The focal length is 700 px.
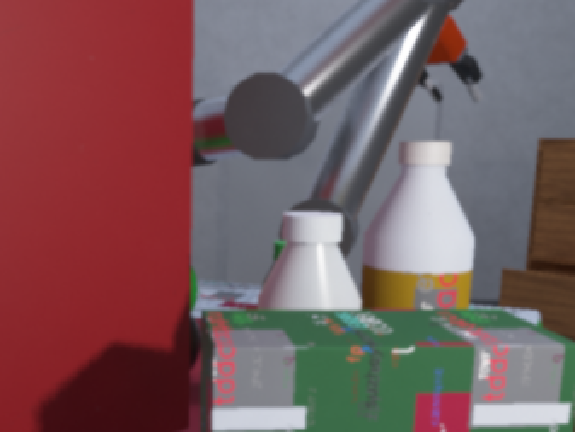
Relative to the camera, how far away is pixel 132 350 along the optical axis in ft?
1.301

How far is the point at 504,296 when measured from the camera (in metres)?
1.930

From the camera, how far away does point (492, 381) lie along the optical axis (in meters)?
0.284

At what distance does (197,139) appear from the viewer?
63.7 centimetres

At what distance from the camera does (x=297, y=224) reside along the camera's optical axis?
0.350m

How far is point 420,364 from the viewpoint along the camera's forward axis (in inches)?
10.93

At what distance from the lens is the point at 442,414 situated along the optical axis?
0.282 m

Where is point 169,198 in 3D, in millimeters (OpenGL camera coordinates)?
(-70, 10, -409)

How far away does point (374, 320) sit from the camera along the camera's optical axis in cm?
31.9

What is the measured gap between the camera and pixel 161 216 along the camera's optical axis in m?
0.405

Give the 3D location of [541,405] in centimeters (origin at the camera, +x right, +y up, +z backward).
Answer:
(10.3, -7.7, -28.9)
